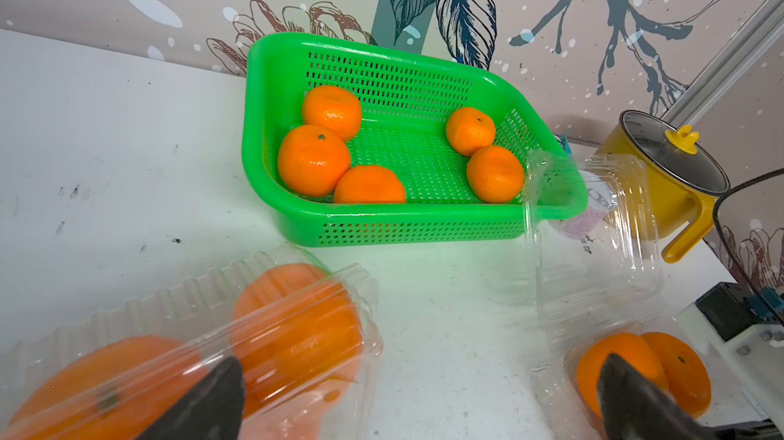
In the image seen by the wrist camera, must the arm shift upward or downward to aim at the container at (304, 412)?
Down, in the image.
In the direction the gripper is pointing, how far off is the container at (304, 412)?
4.1 cm more.
Lateral shift needed to align the end effector with the container at (304, 412)?
Roughly 5.4 cm to the left.
